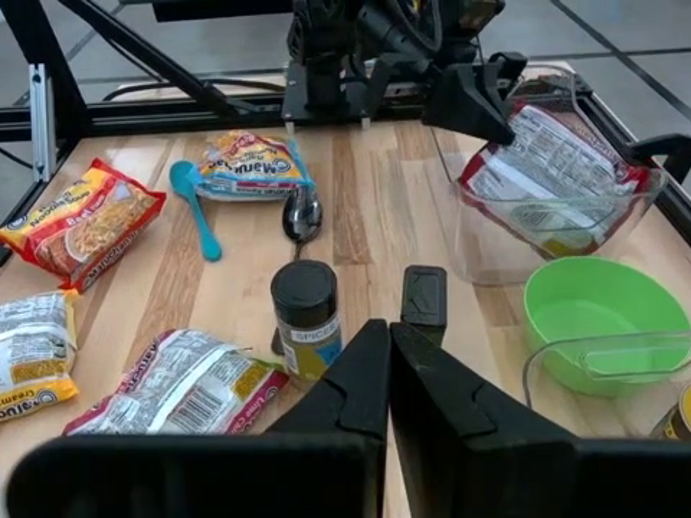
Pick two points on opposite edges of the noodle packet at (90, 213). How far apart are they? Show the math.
True size ≈ 12.6 cm
Edges: (37, 264), (129, 177)
Size in pixels = sqrt((129 - 37)^2 + (264 - 177)^2) = 127 px
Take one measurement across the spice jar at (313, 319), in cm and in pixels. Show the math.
True size ≈ 3.9 cm
Edges: (278, 323), (337, 318)
Size in pixels = sqrt((337 - 278)^2 + (323 - 318)^2) = 59 px
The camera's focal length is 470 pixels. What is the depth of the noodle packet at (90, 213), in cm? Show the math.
Distance = focal length * true size / size in pixels = 470 * 12.6 / 127 = 46.6 cm
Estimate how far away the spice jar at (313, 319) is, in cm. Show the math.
Distance = focal length * true size / size in pixels = 470 * 3.9 / 59 = 31.1 cm
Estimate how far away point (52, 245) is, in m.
0.444
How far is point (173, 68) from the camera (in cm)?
61.8
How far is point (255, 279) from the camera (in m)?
0.460
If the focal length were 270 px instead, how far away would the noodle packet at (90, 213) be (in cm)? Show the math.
Distance = focal length * true size / size in pixels = 270 * 12.6 / 127 = 26.8 cm
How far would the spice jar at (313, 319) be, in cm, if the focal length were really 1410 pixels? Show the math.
Distance = focal length * true size / size in pixels = 1410 * 3.9 / 59 = 93.2 cm
